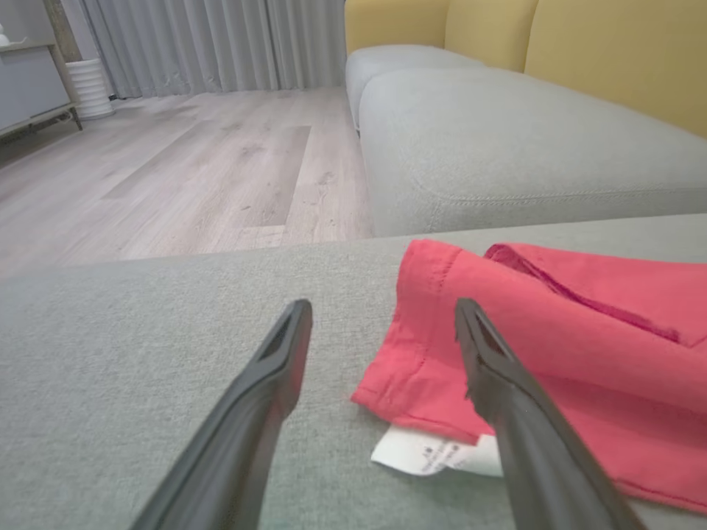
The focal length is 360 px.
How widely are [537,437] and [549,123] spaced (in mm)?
658

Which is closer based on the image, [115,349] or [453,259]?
[453,259]

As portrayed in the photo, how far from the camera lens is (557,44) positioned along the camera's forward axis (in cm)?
108.0

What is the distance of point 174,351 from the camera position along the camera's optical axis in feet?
0.637

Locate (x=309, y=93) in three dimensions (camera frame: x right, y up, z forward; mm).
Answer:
(-350, 1392, 3004)

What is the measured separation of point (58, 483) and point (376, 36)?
105.99 inches

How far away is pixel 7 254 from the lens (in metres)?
1.082

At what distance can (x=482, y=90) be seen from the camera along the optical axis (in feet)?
2.739

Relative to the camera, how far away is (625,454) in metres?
0.118

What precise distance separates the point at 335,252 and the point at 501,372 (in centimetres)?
20.6

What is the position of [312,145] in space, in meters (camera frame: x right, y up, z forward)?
(-0.196, 0.583, 1.808)

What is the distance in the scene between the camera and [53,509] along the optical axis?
0.130 metres

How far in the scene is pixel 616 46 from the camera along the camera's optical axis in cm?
82.9

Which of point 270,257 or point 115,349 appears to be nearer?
point 115,349

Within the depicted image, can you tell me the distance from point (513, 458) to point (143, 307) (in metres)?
0.233

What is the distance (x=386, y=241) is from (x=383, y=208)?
340 millimetres

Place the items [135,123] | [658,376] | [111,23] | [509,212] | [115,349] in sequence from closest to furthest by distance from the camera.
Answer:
[658,376] < [115,349] < [509,212] < [135,123] < [111,23]

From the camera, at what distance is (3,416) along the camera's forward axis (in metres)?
0.169

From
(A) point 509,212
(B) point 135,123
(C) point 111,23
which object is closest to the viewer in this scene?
(A) point 509,212

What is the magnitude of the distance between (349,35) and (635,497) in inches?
109.40

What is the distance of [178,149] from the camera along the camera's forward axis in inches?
73.40

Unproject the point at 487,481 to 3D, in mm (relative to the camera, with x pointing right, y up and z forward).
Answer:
(47, -77, 121)
